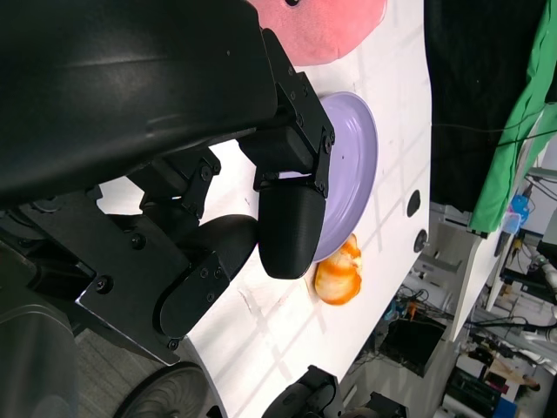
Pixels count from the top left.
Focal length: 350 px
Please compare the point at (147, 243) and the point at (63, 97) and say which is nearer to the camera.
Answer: the point at (63, 97)
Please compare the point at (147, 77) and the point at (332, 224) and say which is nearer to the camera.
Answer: the point at (147, 77)
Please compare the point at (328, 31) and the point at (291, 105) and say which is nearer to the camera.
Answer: the point at (291, 105)
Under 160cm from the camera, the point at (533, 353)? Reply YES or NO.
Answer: NO
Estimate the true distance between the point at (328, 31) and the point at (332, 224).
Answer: about 25.9cm
